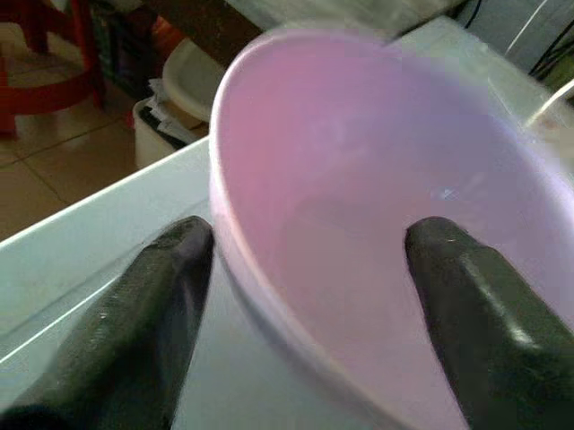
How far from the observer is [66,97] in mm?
928

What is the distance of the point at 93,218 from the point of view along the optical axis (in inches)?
4.73

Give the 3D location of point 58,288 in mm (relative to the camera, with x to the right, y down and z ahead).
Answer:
(-64, 23, 103)

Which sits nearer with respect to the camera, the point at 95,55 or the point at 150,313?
the point at 150,313

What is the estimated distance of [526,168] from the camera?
152mm

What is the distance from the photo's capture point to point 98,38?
3.249ft

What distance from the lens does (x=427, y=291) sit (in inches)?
3.25

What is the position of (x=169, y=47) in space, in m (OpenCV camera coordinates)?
(-0.309, -0.438, 0.972)

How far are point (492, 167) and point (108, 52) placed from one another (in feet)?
3.813

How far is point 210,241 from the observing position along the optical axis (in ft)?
0.296

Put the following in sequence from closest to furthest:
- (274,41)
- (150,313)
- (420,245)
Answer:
(150,313) < (420,245) < (274,41)

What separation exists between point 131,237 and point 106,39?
1.111 meters

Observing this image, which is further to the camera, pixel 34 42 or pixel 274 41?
pixel 34 42

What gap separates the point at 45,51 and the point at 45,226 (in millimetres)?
1241

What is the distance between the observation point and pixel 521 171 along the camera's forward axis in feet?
0.501

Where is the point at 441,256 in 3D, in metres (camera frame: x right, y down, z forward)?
(0.034, 0.010, 0.077)

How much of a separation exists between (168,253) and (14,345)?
2.14 inches

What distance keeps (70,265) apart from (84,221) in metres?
0.017

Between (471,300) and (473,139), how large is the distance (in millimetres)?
106

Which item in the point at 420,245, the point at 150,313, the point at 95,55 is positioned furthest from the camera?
the point at 95,55

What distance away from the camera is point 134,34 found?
996 millimetres

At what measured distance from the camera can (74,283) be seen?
10.5 centimetres

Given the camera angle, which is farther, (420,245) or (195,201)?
(195,201)
